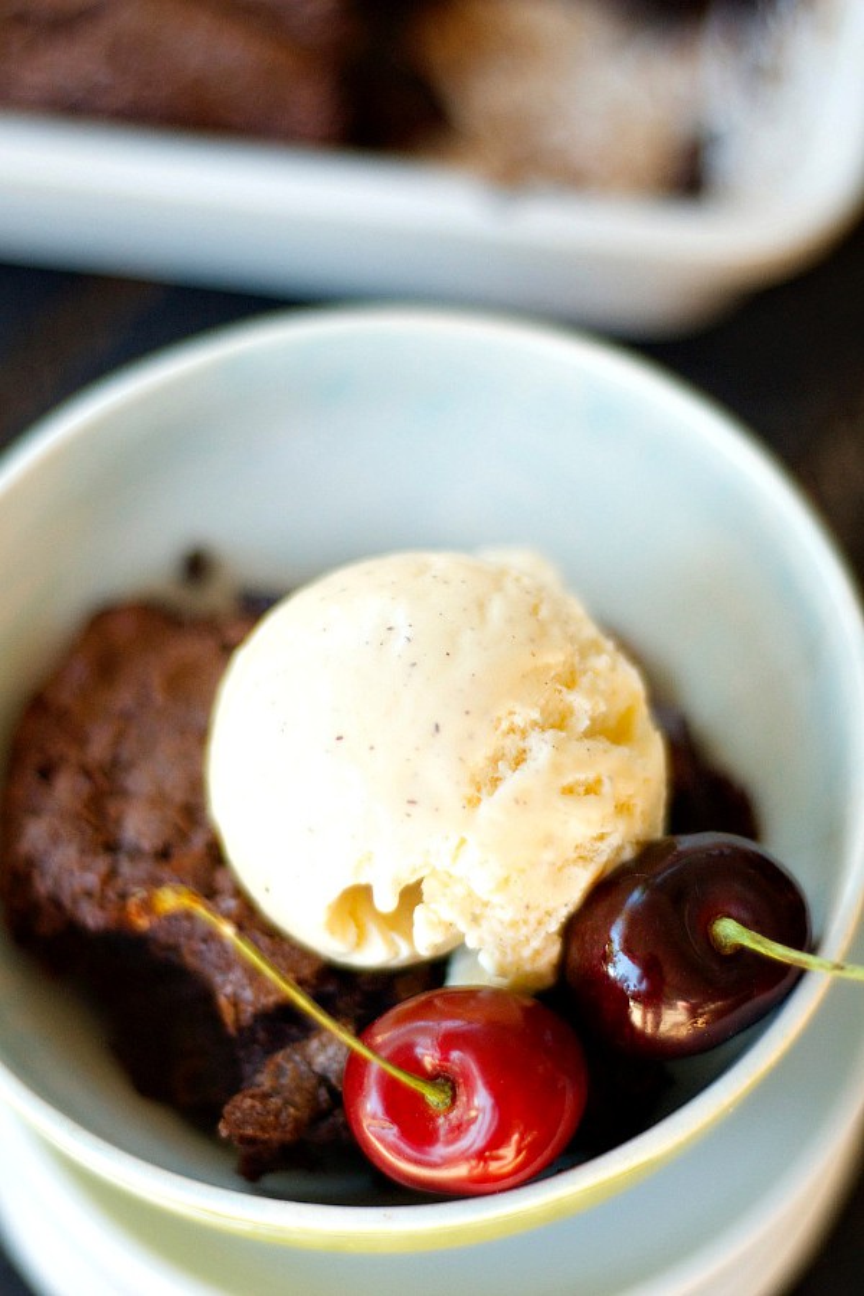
estimated depth of the scoop of vanilla ice cream - 213 mm
dist the dark red cherry near (x=676, y=945) to the bright red cherry near (x=438, y=1072) - 28 mm
the point at (x=144, y=1036) z distance from camera - 237 mm
distance camera to the dark red cherry near (x=676, y=945) - 205 mm
